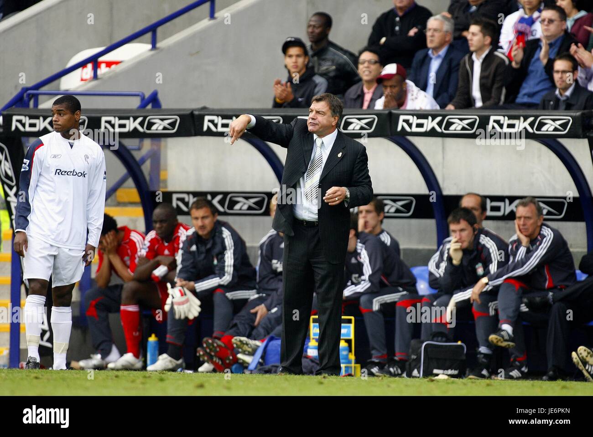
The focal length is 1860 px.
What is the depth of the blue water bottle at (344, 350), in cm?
1679.7
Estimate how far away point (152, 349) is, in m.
18.250
